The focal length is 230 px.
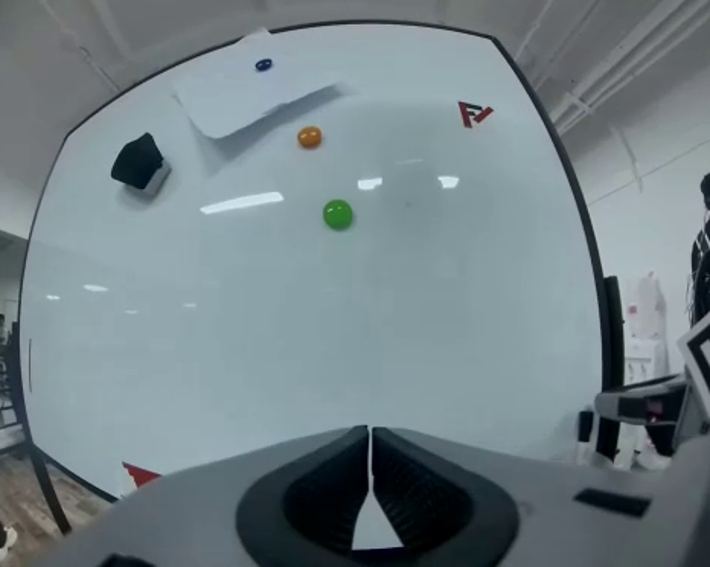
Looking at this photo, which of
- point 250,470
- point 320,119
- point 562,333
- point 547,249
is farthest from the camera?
point 320,119

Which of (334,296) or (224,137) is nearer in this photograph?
(334,296)

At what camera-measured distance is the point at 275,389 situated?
216 millimetres

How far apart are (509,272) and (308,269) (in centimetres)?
22.2

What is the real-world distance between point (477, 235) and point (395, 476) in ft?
0.805

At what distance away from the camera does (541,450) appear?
18.2 cm

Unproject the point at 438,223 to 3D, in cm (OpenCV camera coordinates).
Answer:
(9.0, -6.8, 24.4)

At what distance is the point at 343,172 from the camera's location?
0.262 metres

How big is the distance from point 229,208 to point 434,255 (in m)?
0.245

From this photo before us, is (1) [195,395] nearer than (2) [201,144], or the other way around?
(1) [195,395]

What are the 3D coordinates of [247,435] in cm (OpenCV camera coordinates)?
(-12.0, 16.1, 20.7)

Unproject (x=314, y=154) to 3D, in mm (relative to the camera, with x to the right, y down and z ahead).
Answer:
(-50, -159, 269)

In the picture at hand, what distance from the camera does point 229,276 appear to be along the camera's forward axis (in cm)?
24.3

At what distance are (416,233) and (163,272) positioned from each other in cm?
31.0

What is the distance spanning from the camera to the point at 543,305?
8.63 inches

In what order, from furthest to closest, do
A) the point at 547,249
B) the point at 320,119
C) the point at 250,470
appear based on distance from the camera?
the point at 320,119, the point at 547,249, the point at 250,470

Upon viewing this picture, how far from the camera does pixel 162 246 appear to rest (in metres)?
0.258

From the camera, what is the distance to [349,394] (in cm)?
21.2

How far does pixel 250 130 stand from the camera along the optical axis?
28.6 centimetres

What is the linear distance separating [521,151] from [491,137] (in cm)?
4.9

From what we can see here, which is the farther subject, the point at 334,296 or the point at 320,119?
the point at 320,119

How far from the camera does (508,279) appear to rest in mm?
227

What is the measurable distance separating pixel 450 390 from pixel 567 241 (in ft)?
0.818
